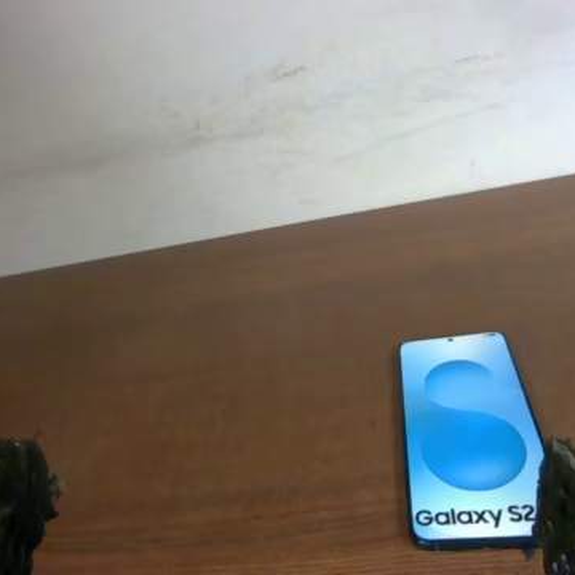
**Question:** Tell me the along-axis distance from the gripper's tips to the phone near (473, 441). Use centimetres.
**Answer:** approximately 15.3 centimetres

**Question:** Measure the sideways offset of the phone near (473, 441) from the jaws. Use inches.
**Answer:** right 3.8 inches

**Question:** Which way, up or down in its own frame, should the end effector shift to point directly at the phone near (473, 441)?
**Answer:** down

